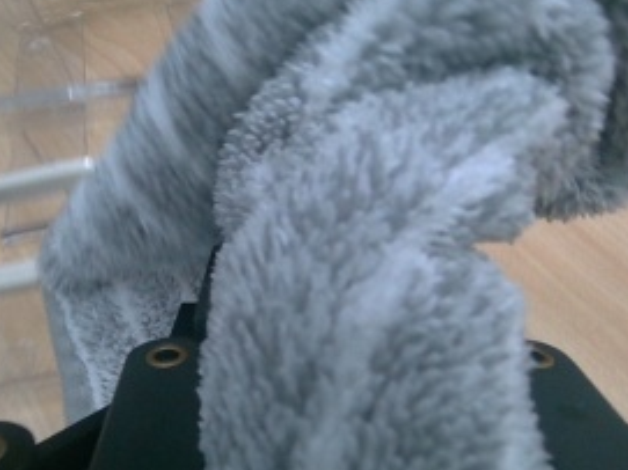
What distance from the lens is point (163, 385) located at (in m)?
0.073

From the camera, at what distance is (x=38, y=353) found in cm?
20.6

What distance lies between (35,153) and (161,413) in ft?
0.790

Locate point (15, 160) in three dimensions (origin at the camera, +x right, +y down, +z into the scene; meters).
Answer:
(-0.160, -0.040, 0.257)

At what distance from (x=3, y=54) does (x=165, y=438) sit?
0.322 m

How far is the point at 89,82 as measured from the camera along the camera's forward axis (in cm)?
28.4

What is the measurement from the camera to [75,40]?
0.991 ft

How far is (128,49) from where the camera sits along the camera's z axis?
29.7 centimetres

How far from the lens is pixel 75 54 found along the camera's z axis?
0.296 m

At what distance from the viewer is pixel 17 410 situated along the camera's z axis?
0.194m

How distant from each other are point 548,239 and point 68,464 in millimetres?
217

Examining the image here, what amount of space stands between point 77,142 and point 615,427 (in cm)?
26.7

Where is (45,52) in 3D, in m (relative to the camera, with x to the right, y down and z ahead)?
(-0.165, -0.113, 0.297)

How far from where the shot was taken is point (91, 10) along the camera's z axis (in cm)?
31.6

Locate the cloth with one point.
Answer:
[362,221]
